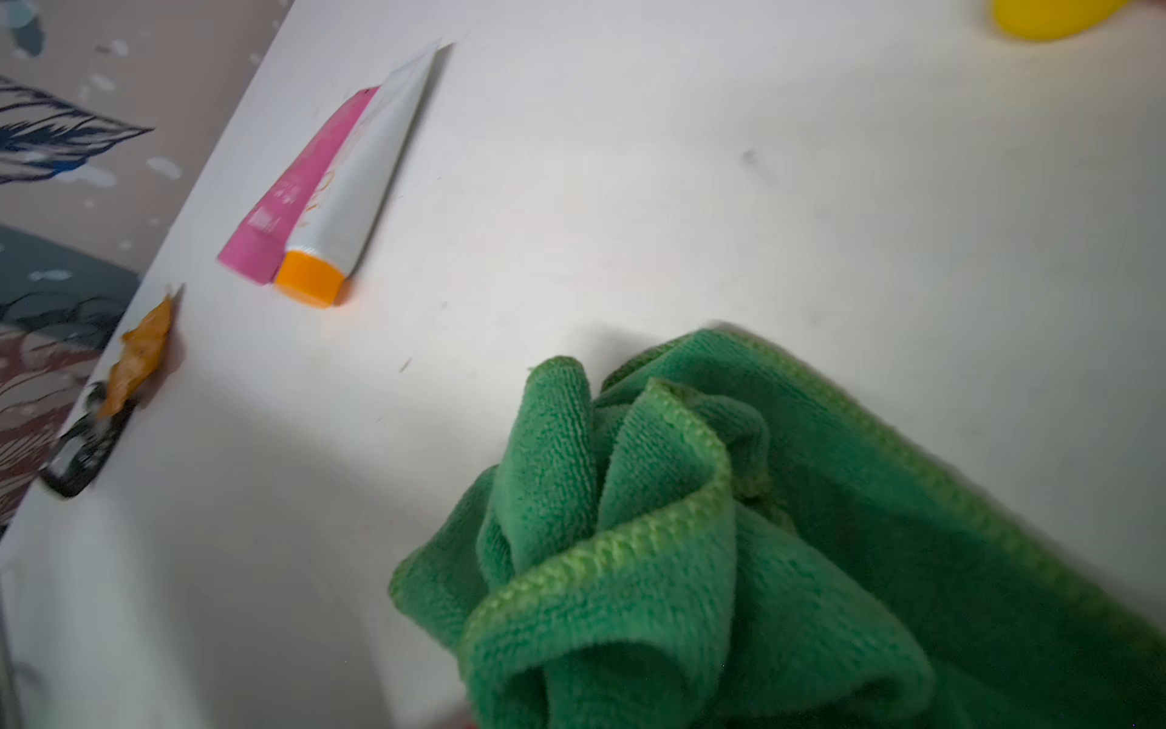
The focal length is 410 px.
[request] Tell me if the green cloth located at column 767, row 540 is up or down from the tube located at column 330, row 236 in this photo.
[reply] down
[request] If the robot picked up the tube located at column 330, row 236, which horizontal direction would it need to carry it to reach the green cloth located at column 767, row 540?
[reply] right
[request] hey, quick one: if someone slid the tube located at column 330, row 236 over to the green cloth located at column 767, row 540, would it be getting closer to the camera or farther from it?
[reply] closer
